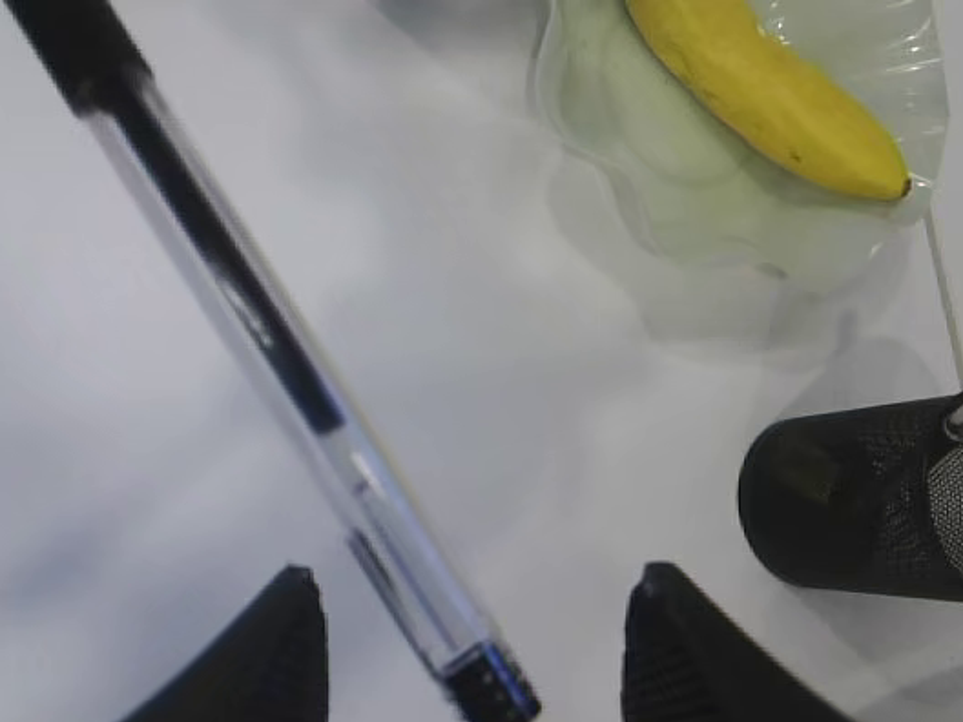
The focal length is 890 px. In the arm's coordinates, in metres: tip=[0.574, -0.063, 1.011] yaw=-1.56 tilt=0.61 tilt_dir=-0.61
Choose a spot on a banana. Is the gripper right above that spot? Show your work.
Banana: at (772, 95)
Going straight down, the gripper lands at: (229, 506)
Offset right in the picture ≈ 0.232 m
Offset up in the picture ≈ 0.179 m
Picture right, in the arm's axes = (cos(yaw), sin(yaw)) = (cos(-1.56), sin(-1.56)) = (0.011, -1.000)
Picture up, in the arm's axes = (-sin(yaw), cos(yaw)) = (1.000, 0.011)
Move = offset right × picture right + offset up × picture up = 0.232 × (0.011, -1.000) + 0.179 × (1.000, 0.011) = (0.182, -0.230) m
Goal = tip + move = (0.574, -0.063) + (0.182, -0.230) = (0.756, -0.293) m
Length of the move = √(0.182² + (-0.230)²) = 0.293 m
Lined up (within 0.02 m)? 0.293 ≥ 0.02, so no
